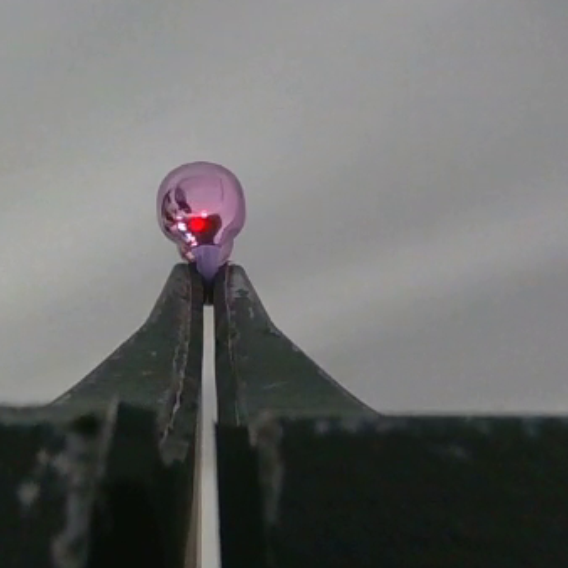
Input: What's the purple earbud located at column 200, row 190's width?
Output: 1.8 centimetres
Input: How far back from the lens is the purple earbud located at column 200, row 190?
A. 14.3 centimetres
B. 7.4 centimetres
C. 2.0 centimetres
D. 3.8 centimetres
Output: A. 14.3 centimetres
